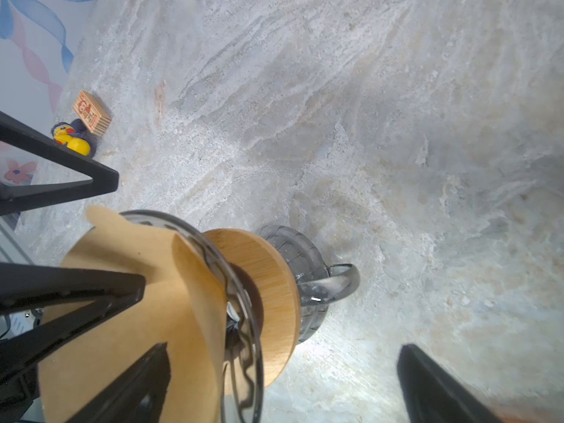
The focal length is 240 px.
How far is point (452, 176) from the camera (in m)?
0.210
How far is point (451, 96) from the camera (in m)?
0.212
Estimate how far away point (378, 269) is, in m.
0.227
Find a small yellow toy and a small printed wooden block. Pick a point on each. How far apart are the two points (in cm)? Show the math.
Small yellow toy: at (71, 135), depth ≈ 33.8 cm
Small printed wooden block: at (88, 108), depth ≈ 34.6 cm
Difference in the image plane ≈ 4.2 cm
Depth difference = 34.6 − 33.8 = 0.8 cm
Distance = √(difference in the image plane² + depth difference²) = √(4.2² + 0.8²) = 4.3 cm
